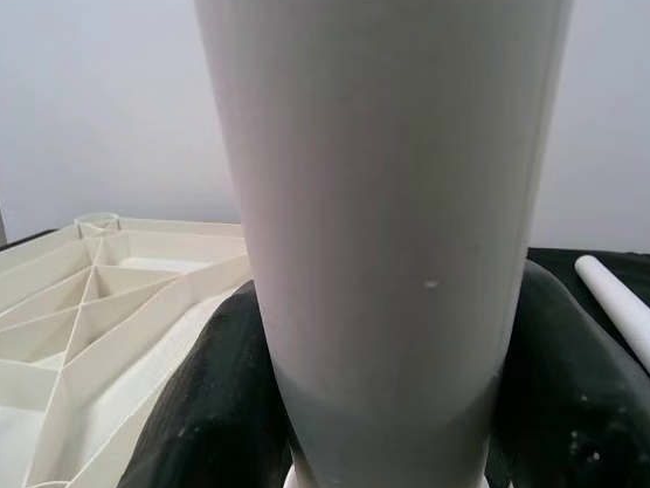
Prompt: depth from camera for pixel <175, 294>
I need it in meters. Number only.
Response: 0.430

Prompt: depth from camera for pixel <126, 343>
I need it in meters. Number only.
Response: 0.375

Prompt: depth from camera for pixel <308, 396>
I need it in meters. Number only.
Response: 0.060

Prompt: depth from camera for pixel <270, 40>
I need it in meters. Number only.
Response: 0.052

